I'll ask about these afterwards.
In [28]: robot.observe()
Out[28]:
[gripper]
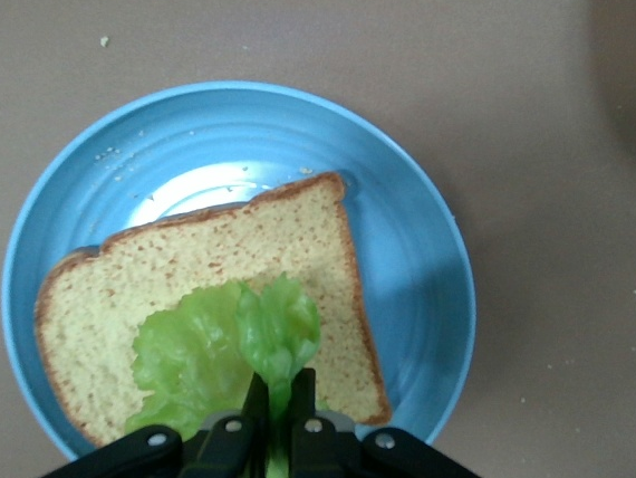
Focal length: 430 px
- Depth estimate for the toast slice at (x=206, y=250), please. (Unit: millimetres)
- Approximately 184 millimeters.
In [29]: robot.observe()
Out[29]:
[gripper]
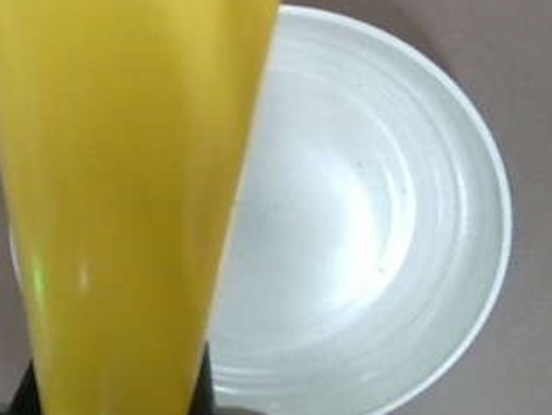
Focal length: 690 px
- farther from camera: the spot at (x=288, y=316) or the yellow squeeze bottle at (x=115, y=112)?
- The spot at (x=288, y=316).
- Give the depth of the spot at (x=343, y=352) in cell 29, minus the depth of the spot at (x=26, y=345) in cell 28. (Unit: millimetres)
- 123 millimeters.
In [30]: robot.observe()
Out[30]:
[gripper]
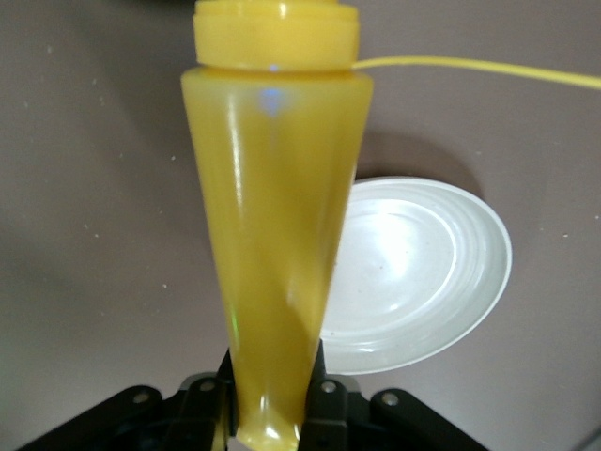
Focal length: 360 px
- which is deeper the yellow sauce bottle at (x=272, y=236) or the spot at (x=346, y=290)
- The spot at (x=346, y=290).
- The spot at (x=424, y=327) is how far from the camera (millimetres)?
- Approximately 315 millimeters.
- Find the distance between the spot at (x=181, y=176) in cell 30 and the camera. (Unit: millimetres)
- Approximately 220 millimeters.
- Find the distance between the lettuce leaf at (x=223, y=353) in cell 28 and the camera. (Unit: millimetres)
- Approximately 160 millimeters.
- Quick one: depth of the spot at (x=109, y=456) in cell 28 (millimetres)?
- Approximately 103 millimeters.
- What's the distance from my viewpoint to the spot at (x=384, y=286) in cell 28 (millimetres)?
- Approximately 196 millimeters.
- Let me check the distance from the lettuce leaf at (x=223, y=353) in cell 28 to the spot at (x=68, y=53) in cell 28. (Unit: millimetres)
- Approximately 150 millimeters.
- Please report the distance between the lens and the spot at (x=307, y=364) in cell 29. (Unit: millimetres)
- Approximately 320 millimeters.
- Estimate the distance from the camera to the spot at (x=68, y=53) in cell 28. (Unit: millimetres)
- Approximately 191 millimeters.
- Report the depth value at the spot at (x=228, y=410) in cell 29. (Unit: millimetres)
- Approximately 130 millimeters.
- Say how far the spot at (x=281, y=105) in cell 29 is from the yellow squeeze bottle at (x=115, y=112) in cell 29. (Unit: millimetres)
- Approximately 195 millimeters.
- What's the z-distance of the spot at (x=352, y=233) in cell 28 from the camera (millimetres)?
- Approximately 193 millimeters.
